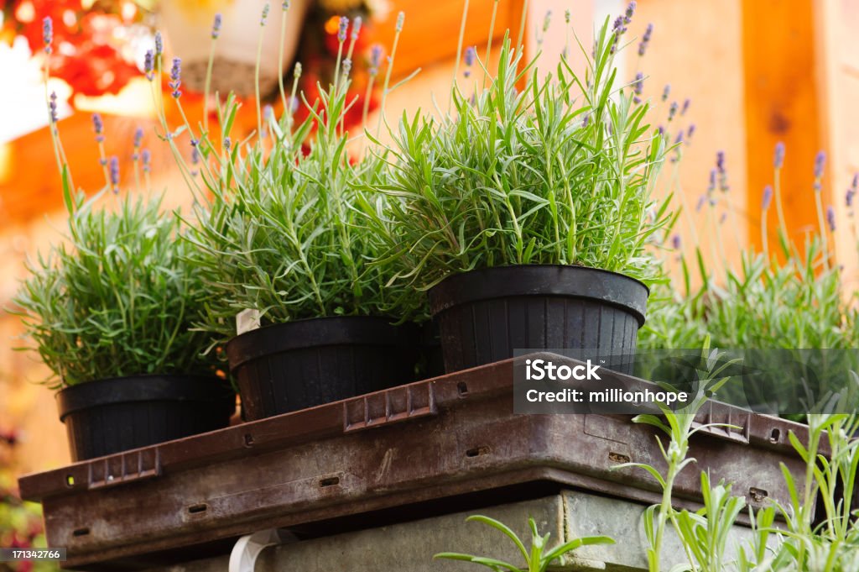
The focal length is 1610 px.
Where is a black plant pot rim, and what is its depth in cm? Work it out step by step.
Pixel: (540, 286)
Edge pixels: (430, 288), (648, 290)
Apparent size = √((648 - 430)² + (290 - 288)²) = 218 px
Actual size ≈ 16.5 cm
Depth = focal length · actual size / apparent size = 1610 · 16.5 / 218 = 121.9 cm
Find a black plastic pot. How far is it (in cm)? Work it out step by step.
Pixel: (535, 312)
Edge pixels: (435, 317), (645, 306)
Apparent size = √((645 - 435)² + (317 - 306)²) = 210 px
Actual size ≈ 15.9 cm
Depth = focal length · actual size / apparent size = 1610 · 15.9 / 210 = 121.9 cm
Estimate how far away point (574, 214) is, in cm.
122.2
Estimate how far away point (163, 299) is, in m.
1.509
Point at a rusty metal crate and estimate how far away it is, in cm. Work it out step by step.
Pixel: (381, 469)
Edge pixels: (32, 499), (801, 427)
Apparent size = √((801 - 32)² + (499 - 427)²) = 772 px
Actual size ≈ 60.5 cm
Depth = focal length · actual size / apparent size = 1610 · 60.5 / 772 = 126.2 cm
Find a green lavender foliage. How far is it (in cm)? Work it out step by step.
Pixel: (528, 175)
Edge pixels: (378, 222), (664, 142)
Apparent size = √((664 - 378)² + (222 - 142)²) = 297 px
Actual size ≈ 23.0 cm
Depth = focal length · actual size / apparent size = 1610 · 23.0 / 297 = 124.7 cm
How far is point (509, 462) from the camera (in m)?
1.154
